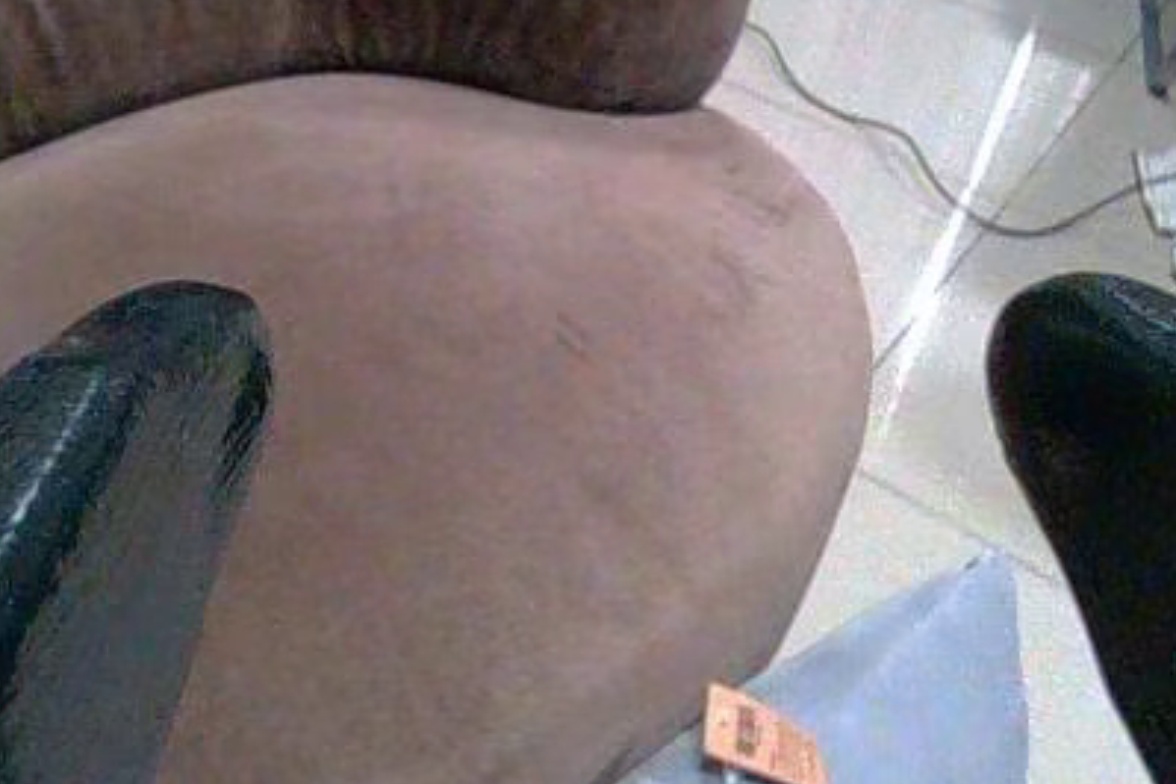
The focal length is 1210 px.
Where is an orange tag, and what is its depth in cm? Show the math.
Position in the image: (753, 741)
Edge pixels: (706, 718), (824, 764)
Span in the image = √((824 - 706)² + (764 - 718)²) = 127 px
True span ≈ 5.3 cm
Depth = focal length × true span / span in the image = 1210 × 5.3 / 127 = 50.5 cm
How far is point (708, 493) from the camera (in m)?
0.587
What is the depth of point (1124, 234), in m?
1.457
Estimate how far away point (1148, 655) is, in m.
0.083
